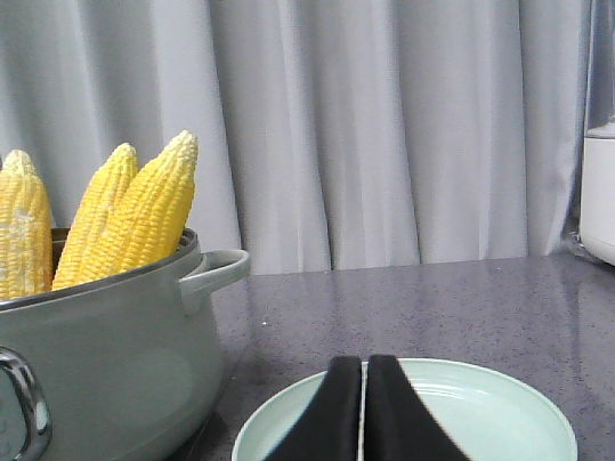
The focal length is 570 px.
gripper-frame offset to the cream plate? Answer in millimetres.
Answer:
right: 89mm, then down: 163mm, then forward: 204mm
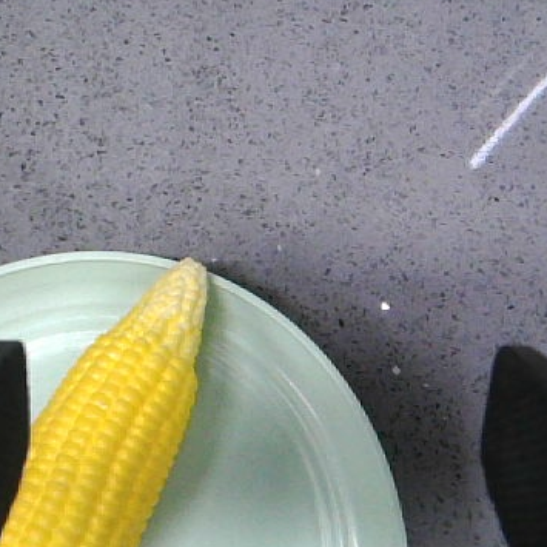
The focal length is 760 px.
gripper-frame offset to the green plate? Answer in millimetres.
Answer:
right: 4mm, then down: 113mm, then forward: 99mm
